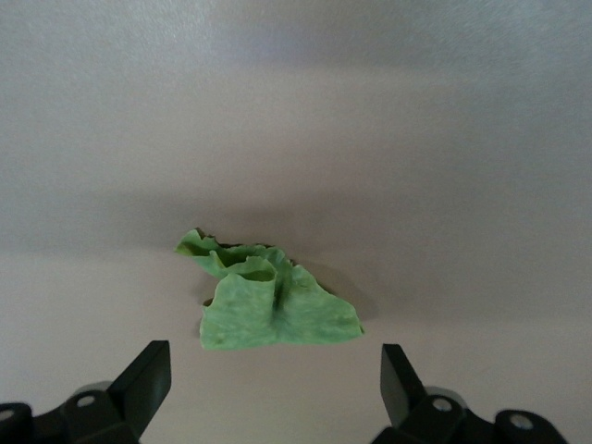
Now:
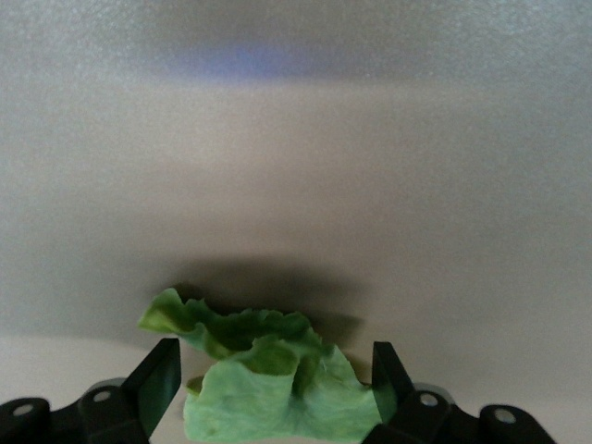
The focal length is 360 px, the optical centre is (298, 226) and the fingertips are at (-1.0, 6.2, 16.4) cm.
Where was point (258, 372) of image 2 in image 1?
[250, 279]
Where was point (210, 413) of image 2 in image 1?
[218, 327]
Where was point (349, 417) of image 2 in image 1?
[314, 322]
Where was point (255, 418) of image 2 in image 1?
[250, 319]
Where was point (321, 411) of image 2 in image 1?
[295, 316]
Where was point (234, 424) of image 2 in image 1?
[235, 333]
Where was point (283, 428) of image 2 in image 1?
[269, 332]
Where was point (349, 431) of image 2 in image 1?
[314, 333]
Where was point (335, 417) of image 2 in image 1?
[305, 322]
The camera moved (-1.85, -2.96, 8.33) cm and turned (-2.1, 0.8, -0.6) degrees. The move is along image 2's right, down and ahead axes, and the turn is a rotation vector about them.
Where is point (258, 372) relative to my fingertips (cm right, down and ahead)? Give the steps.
In image 1: (250, 279)
Lens distortion: small
Without the rotation = (250, 279) rotated by (2.1, -0.8, 0.6) degrees = (245, 265)
Shift in y = 265 - 372 = -107 px
Pixels from centre = 265 - 226 = 39 px
Depth = (focal length * move down - pixels from centre * move ahead) / shift = (360 * (-2.96) - 39 * 8.33) / (-107) = (-1065.6 - 324.87) / (-107) = -1390.47 / (-107) = 13.0 cm
Right of the camera = (x - centre x) * depth / focal length = (258 - 298) * 13.0 / 360 = -1.4 cm
Down from the camera = (y - centre y) * depth / focal length = (372 - 226) * 13.0 / 360 = 5.3 cm
From the fingertips = (right, down, depth) - fingertips = (-1.4, 5.3, 13.0) - (-1.0, 6.2, 16.4) = (-0.4, -0.9, -3.4) cm
Is that point where the fingertips would close? maybe
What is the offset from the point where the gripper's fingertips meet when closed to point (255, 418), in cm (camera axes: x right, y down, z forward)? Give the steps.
In image 1: (250, 319)
Lens distortion: small
Without the rotation = (250, 319) rotated by (2.1, -0.8, 0.6) degrees = (244, 305)
Shift in y = 305 - 418 = -113 px
Pixels from centre = 305 - 226 = 79 px
Depth = (focal length * move down - pixels from centre * move ahead) / shift = (360 * (-2.96) - 79 * 8.33) / (-113) = (-1065.6 - 658.07) / (-113) = -1723.67 / (-113) = 15.3 cm
Right of the camera ≈ -1.9 cm
Down from the camera ≈ 8.3 cm
From the fingertips = (right, down, depth) - fingertips = (-1.9, 8.3, 15.3) - (-1.0, 6.2, 16.4) = (-0.9, 2.1, -1.1) cm
Is that point where the fingertips would close? no
